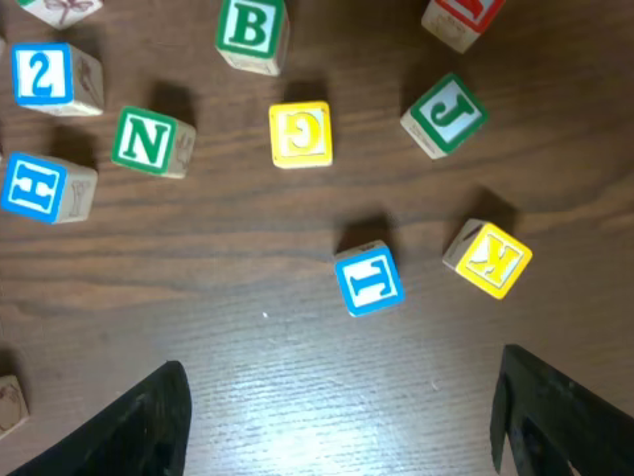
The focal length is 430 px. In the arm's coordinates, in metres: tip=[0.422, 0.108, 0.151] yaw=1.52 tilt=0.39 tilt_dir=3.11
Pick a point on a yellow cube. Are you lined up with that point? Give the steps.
Yellow cube: pixel (300, 119)
Going straight down, the gripper lands at: (335, 284)
Gap right in the picture ≈ -0.018 m
Gap up in the picture ≈ 0.088 m
Picture right, in the arm's axes = (cos(yaw), sin(yaw)) = (cos(1.52), sin(1.52)) = (0.051, 0.999)
Picture up, in the arm's axes = (-sin(yaw), cos(yaw)) = (-0.999, 0.051)
Move = gap right * picture right + gap up * picture up = -0.018 * (0.051, 0.999) + 0.088 * (-0.999, 0.051) = (-0.089, -0.013) m
New position = tip + move = (0.422, 0.108) + (-0.089, -0.013) = (0.333, 0.095) m
Length of the move = sqrt((-0.089)^2 + (-0.013)^2) = 0.090 m
Lined up (within 0.02 m)? 0.090 >= 0.02, so no
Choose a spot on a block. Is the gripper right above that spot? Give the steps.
Block: pixel (488, 257)
Going straight down, the gripper lands at: (335, 284)
Gap right in the picture ≈ 0.078 m
Gap up in the picture ≈ 0.020 m
Picture right, in the arm's axes = (cos(yaw), sin(yaw)) = (cos(1.52), sin(1.52)) = (0.051, 0.999)
Picture up, in the arm's axes = (-sin(yaw), cos(yaw)) = (-0.999, 0.051)
Move = gap right * picture right + gap up * picture up = 0.078 * (0.051, 0.999) + 0.020 * (-0.999, 0.051) = (-0.016, 0.079) m
New position = tip + move = (0.422, 0.108) + (-0.016, 0.079) = (0.406, 0.187) m
Length of the move = sqrt((-0.016)^2 + 0.079^2) = 0.081 m
Lined up (within 0.02 m)? 0.081 >= 0.02, so no
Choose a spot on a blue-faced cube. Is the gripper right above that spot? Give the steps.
Blue-faced cube: pixel (365, 265)
Going straight down, the gripper lands at: (335, 284)
Gap right in the picture ≈ 0.015 m
Gap up in the picture ≈ 0.015 m
Picture right, in the arm's axes = (cos(yaw), sin(yaw)) = (cos(1.52), sin(1.52)) = (0.051, 0.999)
Picture up, in the arm's axes = (-sin(yaw), cos(yaw)) = (-0.999, 0.051)
Move = gap right * picture right + gap up * picture up = 0.015 * (0.051, 0.999) + 0.015 * (-0.999, 0.051) = (-0.014, 0.016) m
New position = tip + move = (0.422, 0.108) + (-0.014, 0.016) = (0.408, 0.124) m
Length of the move = sqrt((-0.014)^2 + 0.016^2) = 0.021 m
Lined up (within 0.02 m)? 0.021 >= 0.02, so no
